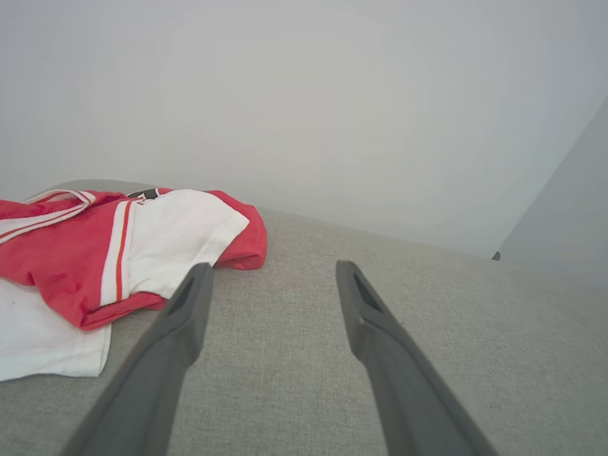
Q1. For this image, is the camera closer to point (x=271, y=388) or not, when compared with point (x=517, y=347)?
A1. yes

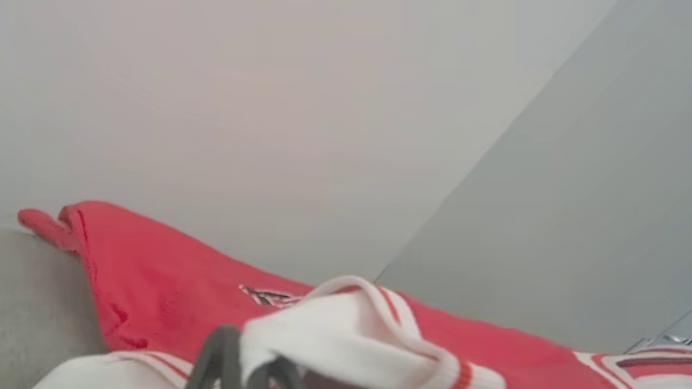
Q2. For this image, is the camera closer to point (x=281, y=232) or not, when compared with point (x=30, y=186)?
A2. no

